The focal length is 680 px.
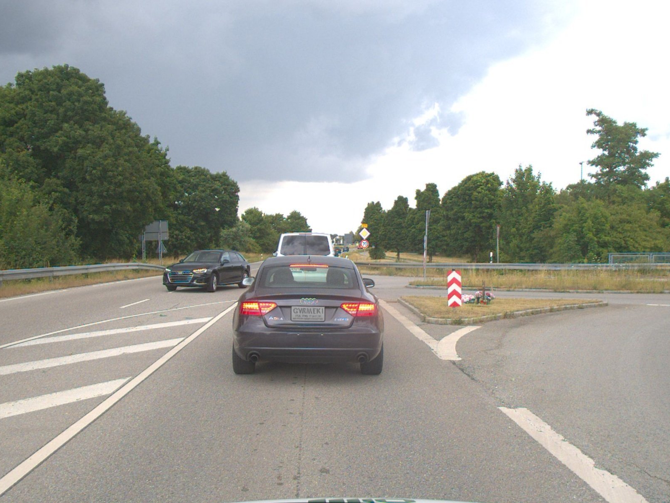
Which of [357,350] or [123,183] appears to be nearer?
[357,350]

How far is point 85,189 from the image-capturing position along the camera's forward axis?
1510 inches

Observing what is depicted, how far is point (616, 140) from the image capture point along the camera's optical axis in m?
44.6

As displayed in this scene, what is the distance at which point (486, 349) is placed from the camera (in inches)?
408

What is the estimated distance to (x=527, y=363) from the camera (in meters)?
9.23

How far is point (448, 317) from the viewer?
1392cm

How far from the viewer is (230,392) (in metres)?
7.16

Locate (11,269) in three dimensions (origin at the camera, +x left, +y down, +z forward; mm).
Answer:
(12164, 642, 25294)

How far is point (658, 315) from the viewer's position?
54.8 feet

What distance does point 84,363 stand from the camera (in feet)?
28.8

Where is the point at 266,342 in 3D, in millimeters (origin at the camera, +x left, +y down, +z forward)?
(734, 931, 7282)

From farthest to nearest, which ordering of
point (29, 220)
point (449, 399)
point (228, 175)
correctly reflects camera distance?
1. point (228, 175)
2. point (29, 220)
3. point (449, 399)

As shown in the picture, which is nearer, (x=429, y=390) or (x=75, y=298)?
(x=429, y=390)

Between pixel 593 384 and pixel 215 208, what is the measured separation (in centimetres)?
6690

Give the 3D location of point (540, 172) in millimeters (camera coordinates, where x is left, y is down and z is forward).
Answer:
(-18216, -6627, 60108)

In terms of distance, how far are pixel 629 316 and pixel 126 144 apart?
31.8 m

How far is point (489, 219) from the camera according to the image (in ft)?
225

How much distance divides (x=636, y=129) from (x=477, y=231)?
28659 millimetres

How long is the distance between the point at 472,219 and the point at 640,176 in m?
21.7

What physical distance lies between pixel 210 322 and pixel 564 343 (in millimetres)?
6762

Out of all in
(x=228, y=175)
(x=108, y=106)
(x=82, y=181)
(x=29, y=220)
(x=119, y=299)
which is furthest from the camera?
(x=228, y=175)

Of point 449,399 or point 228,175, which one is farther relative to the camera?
point 228,175

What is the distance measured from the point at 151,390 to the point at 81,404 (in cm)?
83
